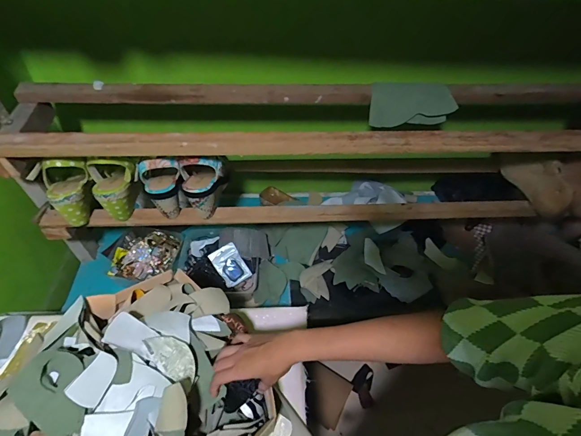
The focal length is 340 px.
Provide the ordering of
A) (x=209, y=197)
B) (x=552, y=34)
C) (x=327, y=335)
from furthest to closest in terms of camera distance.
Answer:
(x=552, y=34), (x=209, y=197), (x=327, y=335)

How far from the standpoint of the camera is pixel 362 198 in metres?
1.032

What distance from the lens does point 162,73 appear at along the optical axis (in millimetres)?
867

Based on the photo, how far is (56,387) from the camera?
0.526 m

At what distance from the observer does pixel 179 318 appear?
573 millimetres

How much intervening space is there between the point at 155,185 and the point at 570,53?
3.397 ft

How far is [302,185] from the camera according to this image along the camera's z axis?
45.92 inches

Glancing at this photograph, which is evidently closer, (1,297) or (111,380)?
(111,380)

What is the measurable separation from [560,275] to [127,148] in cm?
110.2

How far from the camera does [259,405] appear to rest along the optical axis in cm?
54.4

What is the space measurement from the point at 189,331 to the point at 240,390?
4.90 inches

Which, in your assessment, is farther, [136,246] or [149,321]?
[136,246]

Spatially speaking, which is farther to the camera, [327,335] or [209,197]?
[209,197]

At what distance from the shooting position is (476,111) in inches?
37.12

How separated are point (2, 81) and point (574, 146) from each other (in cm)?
116.8

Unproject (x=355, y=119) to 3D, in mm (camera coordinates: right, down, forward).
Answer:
(175, -264, 912)

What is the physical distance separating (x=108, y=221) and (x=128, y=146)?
0.216 meters

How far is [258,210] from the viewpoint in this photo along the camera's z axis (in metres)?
0.743

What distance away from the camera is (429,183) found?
1.178 metres

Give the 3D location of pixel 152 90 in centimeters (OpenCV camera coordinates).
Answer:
(-27.9, -25.7, 68.7)

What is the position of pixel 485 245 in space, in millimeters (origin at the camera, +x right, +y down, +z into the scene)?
(572, 79, 998)

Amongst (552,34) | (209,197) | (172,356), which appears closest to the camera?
(172,356)
